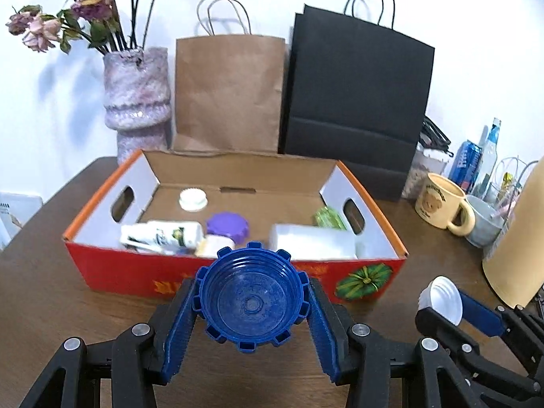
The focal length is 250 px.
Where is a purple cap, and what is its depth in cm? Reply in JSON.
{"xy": [227, 225], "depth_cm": 29.6}
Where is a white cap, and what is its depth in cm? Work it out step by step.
Location: (193, 199)
Edges: (178, 200), (207, 200)
Size in the image = 207 - 178 = 29 px
Actual size ≈ 4.2 cm
Depth = focal length * actual size / size in the image = 250 * 4.2 / 29 = 36.2 cm
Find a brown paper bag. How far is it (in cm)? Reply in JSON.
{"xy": [228, 94], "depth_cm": 38.9}
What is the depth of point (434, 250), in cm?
31.6
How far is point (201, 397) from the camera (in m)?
0.150
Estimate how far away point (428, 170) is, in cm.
40.2
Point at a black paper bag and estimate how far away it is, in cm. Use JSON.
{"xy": [359, 86], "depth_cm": 32.7}
